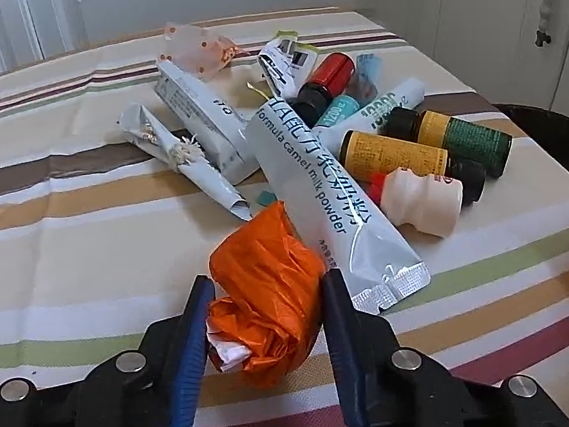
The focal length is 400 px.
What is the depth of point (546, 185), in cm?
17.8
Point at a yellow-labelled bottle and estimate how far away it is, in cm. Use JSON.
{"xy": [397, 151], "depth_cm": 17.5}
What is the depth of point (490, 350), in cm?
11.8
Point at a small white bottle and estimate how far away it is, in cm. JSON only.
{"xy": [421, 199], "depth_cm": 15.1}
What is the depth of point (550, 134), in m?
0.364
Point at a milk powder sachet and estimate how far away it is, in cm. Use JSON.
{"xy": [324, 192], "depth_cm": 15.4}
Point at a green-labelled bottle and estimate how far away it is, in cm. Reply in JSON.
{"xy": [466, 135], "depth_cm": 18.3}
